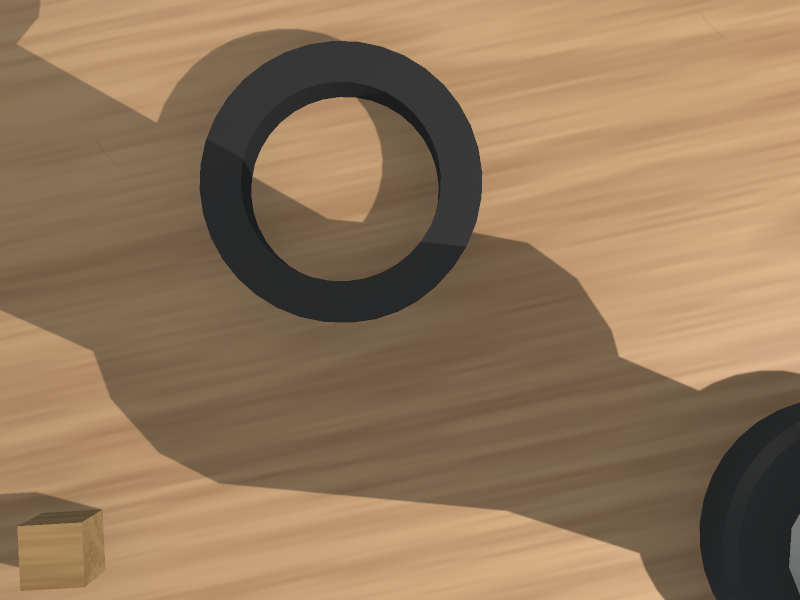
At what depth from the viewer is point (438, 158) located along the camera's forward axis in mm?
352

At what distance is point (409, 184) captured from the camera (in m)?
0.376

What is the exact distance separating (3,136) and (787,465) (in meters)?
0.330

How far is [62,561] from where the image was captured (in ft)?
1.144

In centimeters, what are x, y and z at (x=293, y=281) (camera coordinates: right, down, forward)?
(-4.0, -0.7, 35.1)

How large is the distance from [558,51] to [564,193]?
0.058 meters

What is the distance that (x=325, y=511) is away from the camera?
37.3 cm

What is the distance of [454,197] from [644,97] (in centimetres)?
9.3

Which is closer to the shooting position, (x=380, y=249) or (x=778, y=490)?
(x=778, y=490)

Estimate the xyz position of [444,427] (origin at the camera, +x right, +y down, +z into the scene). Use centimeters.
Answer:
(1.8, 5.1, 37.3)

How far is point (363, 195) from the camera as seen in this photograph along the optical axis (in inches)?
14.80

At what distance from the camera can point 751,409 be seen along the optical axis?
1.224 feet

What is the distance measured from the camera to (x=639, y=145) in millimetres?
376

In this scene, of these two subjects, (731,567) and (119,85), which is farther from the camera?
(119,85)

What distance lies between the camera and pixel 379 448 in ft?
1.225

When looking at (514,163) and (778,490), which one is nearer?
(778,490)

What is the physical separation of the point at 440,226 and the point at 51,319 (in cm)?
16.2

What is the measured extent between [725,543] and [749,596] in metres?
0.020

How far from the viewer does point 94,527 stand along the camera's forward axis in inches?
14.28

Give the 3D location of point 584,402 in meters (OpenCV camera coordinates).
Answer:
(0.074, 0.041, 0.373)

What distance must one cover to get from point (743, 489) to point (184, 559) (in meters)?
0.218
